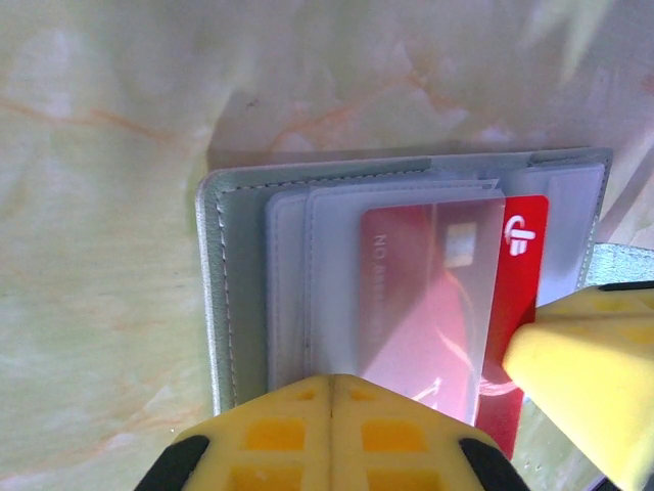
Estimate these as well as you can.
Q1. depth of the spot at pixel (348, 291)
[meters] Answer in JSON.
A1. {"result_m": 0.089}

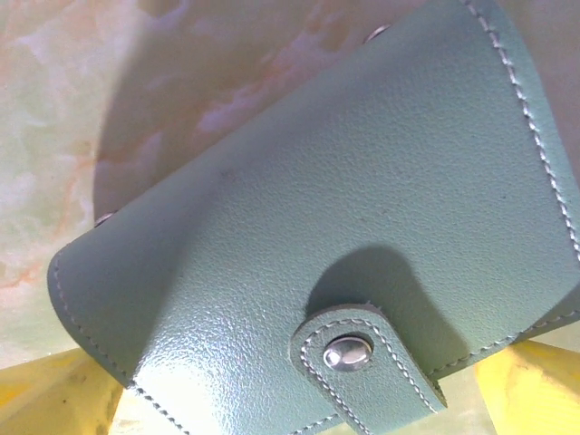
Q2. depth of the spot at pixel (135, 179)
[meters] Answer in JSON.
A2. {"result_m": 0.090}

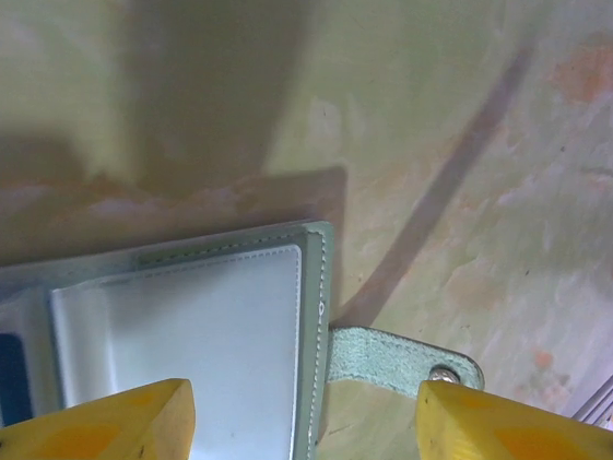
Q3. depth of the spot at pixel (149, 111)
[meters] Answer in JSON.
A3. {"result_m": 0.091}

